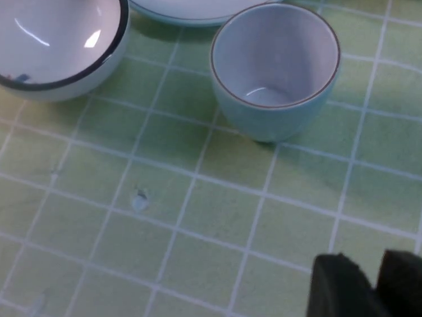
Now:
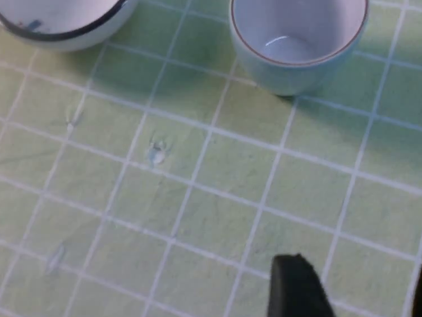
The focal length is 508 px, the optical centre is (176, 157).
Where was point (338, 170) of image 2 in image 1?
[321, 214]
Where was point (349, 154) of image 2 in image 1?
[331, 198]
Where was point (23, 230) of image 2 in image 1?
[3, 281]
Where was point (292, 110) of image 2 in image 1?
[274, 156]
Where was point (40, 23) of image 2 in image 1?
[27, 77]
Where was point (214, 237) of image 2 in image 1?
[199, 283]
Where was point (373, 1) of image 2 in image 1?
[346, 54]
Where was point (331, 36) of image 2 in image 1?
[307, 84]
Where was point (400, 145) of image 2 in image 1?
[380, 189]
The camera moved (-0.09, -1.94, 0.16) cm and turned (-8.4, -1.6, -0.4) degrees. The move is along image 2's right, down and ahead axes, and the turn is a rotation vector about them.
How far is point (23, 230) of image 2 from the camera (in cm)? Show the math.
In image 1: (3, 281)
Lens distortion: small
Without the rotation = (3, 281) rotated by (8.4, 1.6, 0.4) degrees = (22, 202)
Shift in y = 202 - 230 = -28 px
Pixels from centre = 202 - 157 = 45 px
Depth = (focal length · move down - pixels from centre · move ahead) / shift = (508 · (-1.94) - 45 · 0.16) / (-28) = (-985.52 - 7.2) / (-28) = -992.72 / (-28) = 35.5 cm
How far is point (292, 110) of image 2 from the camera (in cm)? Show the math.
In image 1: (274, 156)
Lens distortion: small
Without the rotation = (274, 156) rotated by (8.4, 1.6, 0.4) degrees = (290, 81)
Shift in y = 81 - 110 = -29 px
Pixels from centre = 81 - 157 = -76 px
Depth = (focal length · move down - pixels from centre · move ahead) / shift = (508 · (-1.94) - (-76) · 0.16) / (-29) = (-985.52 - (-12.16)) / (-29) = -973.36 / (-29) = 33.6 cm
